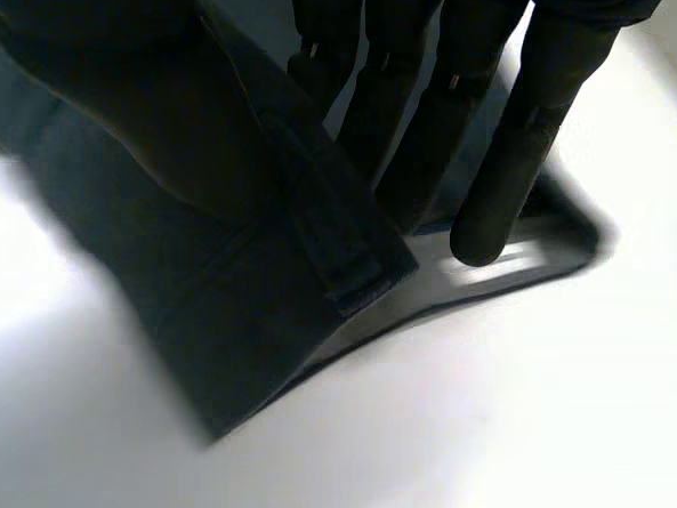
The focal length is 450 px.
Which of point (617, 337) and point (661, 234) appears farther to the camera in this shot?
point (661, 234)

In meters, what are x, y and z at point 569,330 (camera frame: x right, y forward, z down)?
(0.136, 0.265, 0.045)

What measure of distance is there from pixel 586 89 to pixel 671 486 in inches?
14.45

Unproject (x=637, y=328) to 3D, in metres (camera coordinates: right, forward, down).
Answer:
(0.201, 0.301, 0.050)

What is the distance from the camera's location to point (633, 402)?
0.265 meters

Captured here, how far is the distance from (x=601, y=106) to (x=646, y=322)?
248 mm

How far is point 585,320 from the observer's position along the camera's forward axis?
277 millimetres

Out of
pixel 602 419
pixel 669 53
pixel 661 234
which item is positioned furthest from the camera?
pixel 669 53

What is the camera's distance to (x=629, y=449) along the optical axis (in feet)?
0.804

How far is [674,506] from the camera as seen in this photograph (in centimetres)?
24.0

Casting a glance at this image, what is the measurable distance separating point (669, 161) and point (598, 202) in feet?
0.655

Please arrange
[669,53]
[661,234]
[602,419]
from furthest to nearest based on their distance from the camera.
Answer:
[669,53] > [661,234] > [602,419]

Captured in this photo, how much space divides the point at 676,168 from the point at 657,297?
0.226 meters

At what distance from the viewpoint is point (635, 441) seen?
0.250m

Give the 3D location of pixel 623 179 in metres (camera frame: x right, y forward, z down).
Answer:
(0.254, 0.398, -0.066)

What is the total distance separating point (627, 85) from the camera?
0.528 meters

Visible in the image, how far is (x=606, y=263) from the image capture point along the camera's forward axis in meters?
0.320

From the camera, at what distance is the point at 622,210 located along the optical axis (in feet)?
1.211

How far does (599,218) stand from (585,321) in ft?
0.348

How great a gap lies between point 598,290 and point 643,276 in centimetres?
6.5

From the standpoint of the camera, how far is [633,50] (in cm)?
61.1

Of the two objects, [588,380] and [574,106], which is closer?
[588,380]

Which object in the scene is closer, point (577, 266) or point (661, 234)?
point (577, 266)
